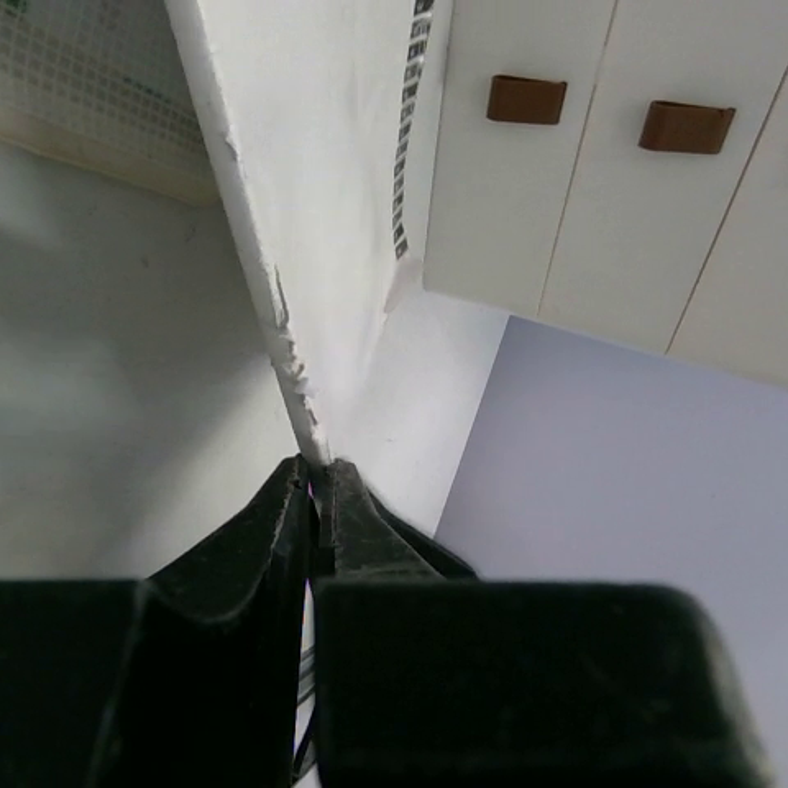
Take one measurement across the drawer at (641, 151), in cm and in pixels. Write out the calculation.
Real size: about 7.4 cm
Edge pixels: (585, 136), (737, 177)
Apparent size = sqrt((737 - 585)^2 + (177 - 136)^2) = 157 px
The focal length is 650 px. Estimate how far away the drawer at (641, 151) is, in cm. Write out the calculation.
Distance from the camera = focal length * real size / apparent size = 650 * 7.4 / 157 = 30.6 cm
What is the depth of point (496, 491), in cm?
85.7
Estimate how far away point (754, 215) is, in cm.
30.9
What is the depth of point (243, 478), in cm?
27.5
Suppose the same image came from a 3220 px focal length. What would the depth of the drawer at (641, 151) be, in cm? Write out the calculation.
Distance from the camera = focal length * real size / apparent size = 3220 * 7.4 / 157 = 151.8 cm
